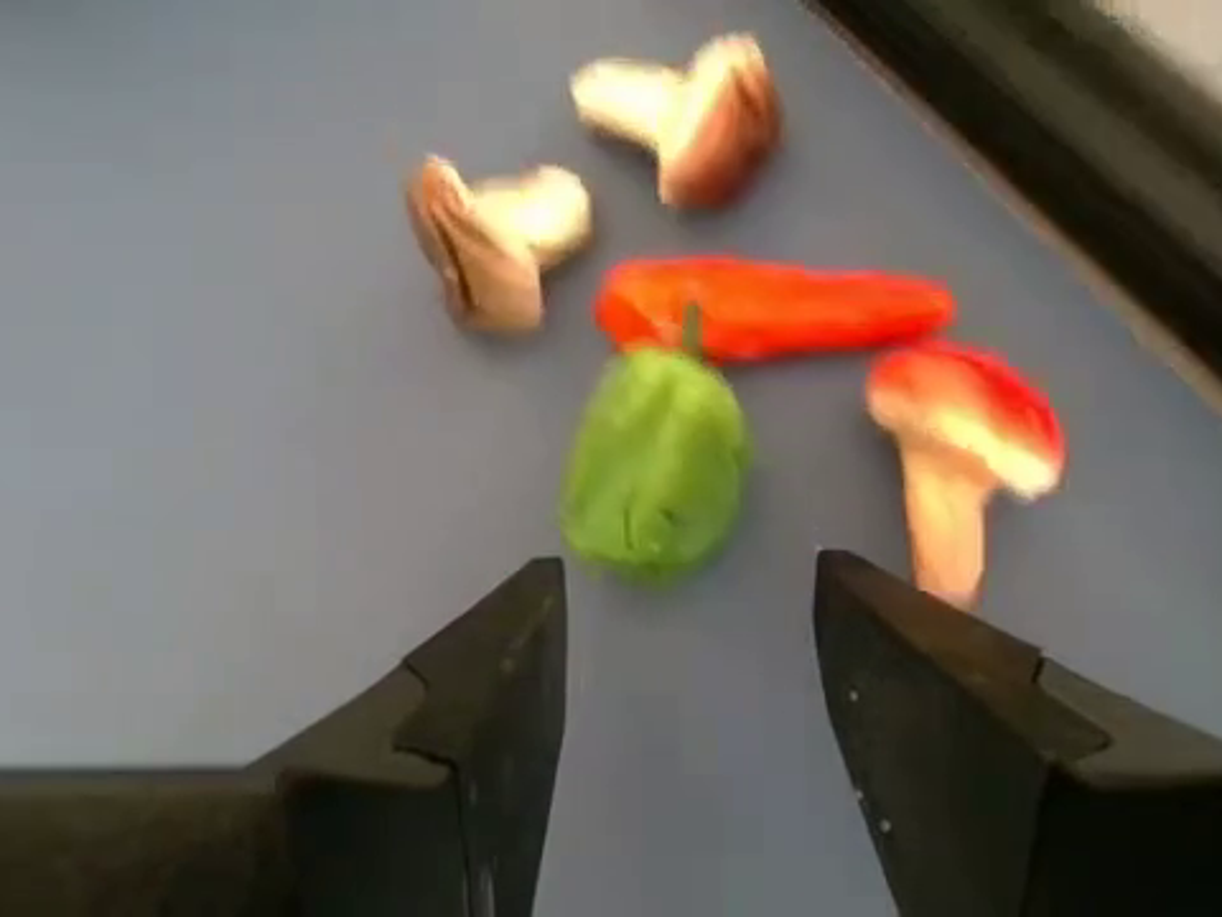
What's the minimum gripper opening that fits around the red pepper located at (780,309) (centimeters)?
I'd estimate 1.5 centimeters.

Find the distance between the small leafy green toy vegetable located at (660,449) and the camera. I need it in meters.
0.114 meters.

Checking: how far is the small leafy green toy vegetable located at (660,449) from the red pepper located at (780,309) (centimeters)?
3.5 centimeters

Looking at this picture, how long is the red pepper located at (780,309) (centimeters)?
Around 5.8 centimeters long.

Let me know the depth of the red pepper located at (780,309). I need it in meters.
I'd estimate 0.131 meters.

